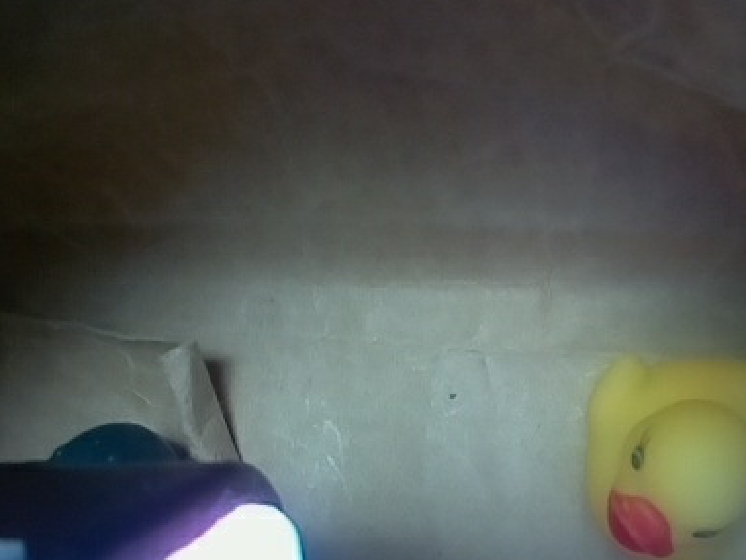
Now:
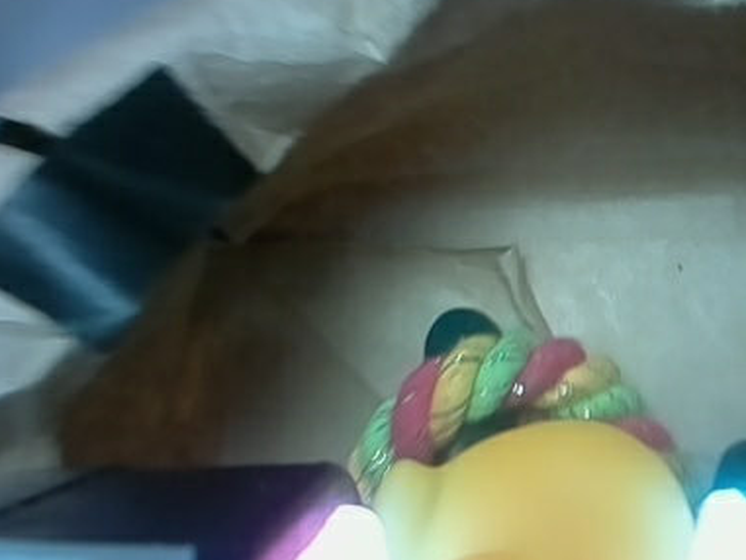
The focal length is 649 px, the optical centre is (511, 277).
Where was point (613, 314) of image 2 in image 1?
[343, 460]
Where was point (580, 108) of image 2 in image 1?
[303, 140]
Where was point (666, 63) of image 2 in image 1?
[414, 74]
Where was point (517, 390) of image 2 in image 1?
out of view
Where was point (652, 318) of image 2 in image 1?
[400, 472]
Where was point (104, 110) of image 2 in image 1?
out of view
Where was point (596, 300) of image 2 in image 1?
[321, 435]
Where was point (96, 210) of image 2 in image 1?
out of view
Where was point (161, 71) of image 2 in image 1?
out of view
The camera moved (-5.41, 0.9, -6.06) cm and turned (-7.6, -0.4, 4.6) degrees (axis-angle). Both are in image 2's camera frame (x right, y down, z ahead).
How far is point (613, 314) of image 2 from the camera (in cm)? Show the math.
Same point in image 1: (343, 460)
Lens distortion: small
Without the rotation = (343, 460) rotated by (7.6, 0.4, -4.6) degrees = (364, 382)
Disparity in x = 364 - 613 = -249 px
Pixels from centre = 364 - 511 = -147 px
Depth = (focal length * move right - pixels from centre * move ahead) / disparity = (649 * (-5.41) - (-147) * (-6.06)) / (-249) = (-3511.09 - 890.82) / (-249) = -4401.91 / (-249) = 17.7 cm
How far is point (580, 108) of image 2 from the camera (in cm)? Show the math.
Same point in image 1: (303, 140)
Lens distortion: small
Without the rotation = (303, 140) rotated by (7.6, 0.4, -4.6) degrees = (286, 65)
Disparity in x = 286 - 580 = -294 px
Pixels from centre = 286 - 511 = -225 px
Depth = (focal length * move right - pixels from centre * move ahead) / disparity = (649 * (-5.41) - (-225) * (-6.06)) / (-294) = (-3511.09 - 1363.5) / (-294) = -4874.59 / (-294) = 16.6 cm
